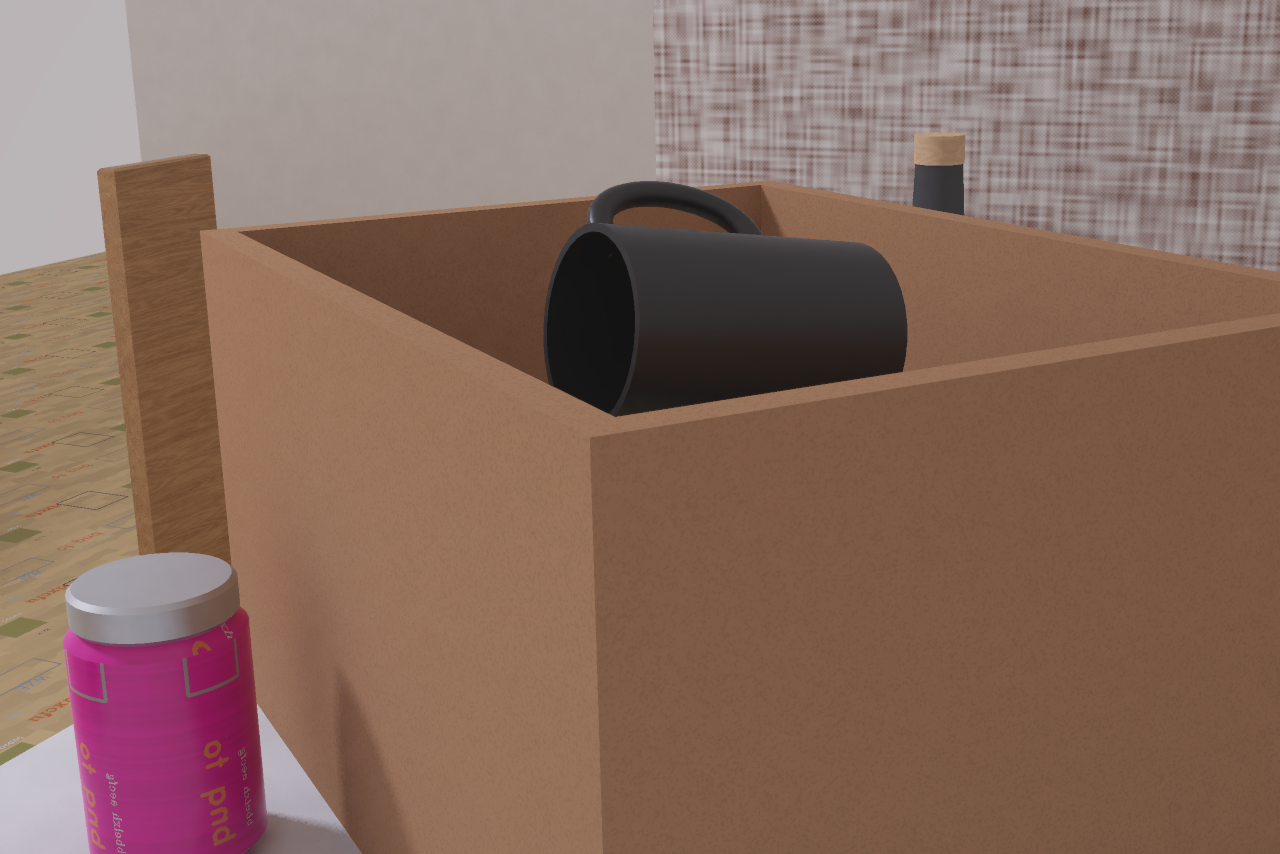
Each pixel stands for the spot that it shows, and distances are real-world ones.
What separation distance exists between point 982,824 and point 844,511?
0.12 m

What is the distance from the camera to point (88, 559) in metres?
3.09

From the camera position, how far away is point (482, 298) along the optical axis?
78.2 centimetres

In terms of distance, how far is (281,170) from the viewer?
5.46 metres

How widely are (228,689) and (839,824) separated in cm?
25.9

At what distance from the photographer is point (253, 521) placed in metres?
0.71

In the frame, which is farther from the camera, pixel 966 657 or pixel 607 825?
pixel 966 657

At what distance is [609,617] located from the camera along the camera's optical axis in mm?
397

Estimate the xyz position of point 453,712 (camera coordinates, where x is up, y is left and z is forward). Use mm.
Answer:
(-89, 58, 503)

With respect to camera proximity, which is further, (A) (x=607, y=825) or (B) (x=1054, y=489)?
(B) (x=1054, y=489)

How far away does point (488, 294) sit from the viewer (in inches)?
30.83

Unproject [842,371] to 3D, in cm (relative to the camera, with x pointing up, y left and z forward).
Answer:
(2.0, -7.2, 57.8)

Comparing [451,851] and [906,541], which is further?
[451,851]

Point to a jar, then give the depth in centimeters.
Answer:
[165,707], 58.6 centimeters

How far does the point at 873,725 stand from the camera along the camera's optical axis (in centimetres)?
44.5

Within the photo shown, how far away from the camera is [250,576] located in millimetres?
734

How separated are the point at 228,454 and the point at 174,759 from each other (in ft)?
0.60

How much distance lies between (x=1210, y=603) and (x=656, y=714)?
19.3cm
